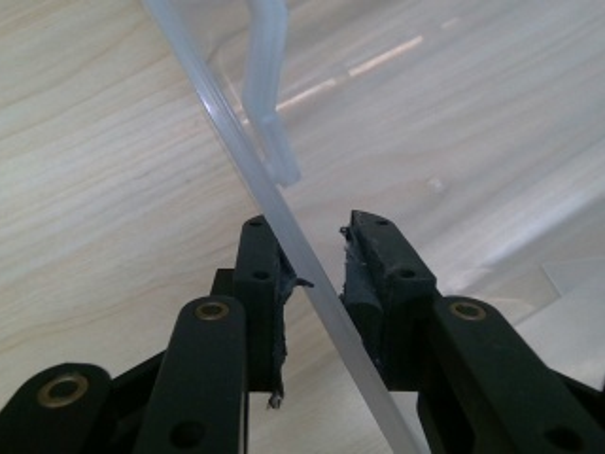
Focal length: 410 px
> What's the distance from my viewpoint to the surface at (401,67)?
19.5 centimetres.
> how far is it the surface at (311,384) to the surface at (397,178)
9.7 centimetres.
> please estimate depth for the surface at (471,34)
20.0 centimetres.
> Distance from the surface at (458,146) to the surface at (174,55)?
13.8 centimetres.
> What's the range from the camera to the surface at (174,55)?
18.9 centimetres.
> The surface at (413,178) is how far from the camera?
18.7 centimetres.
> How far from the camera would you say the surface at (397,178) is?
18.7 centimetres.
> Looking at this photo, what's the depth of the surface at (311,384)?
17.0 centimetres.
